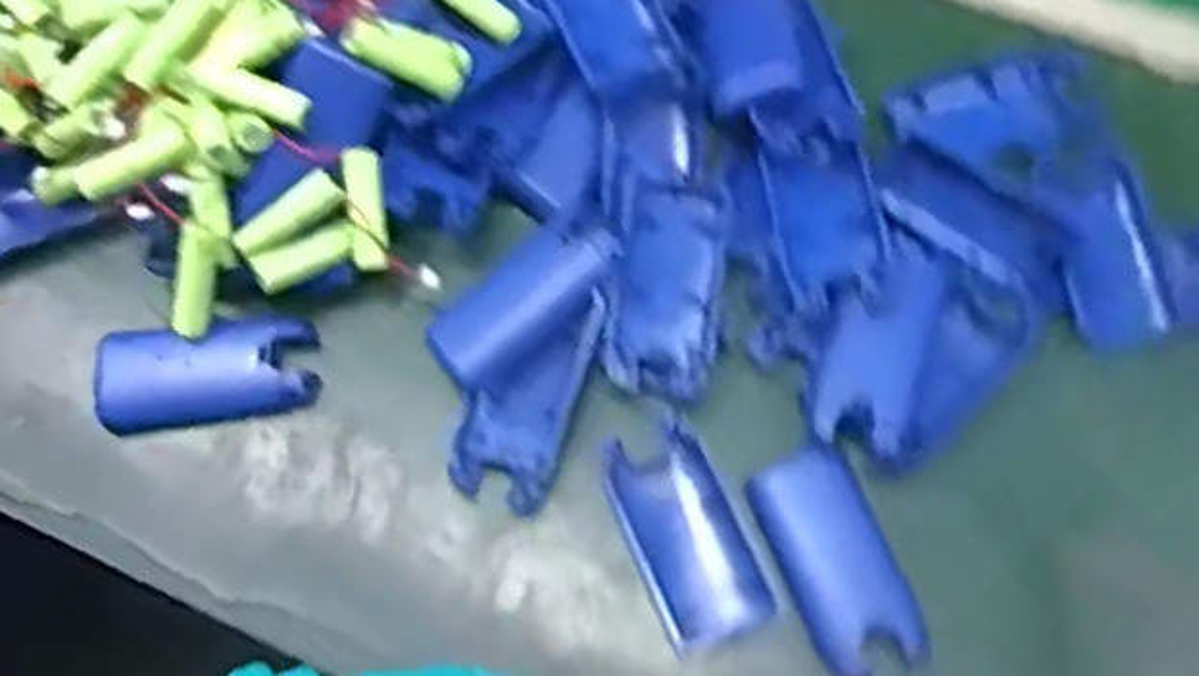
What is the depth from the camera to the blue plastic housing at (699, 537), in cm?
49.7
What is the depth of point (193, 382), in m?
0.518
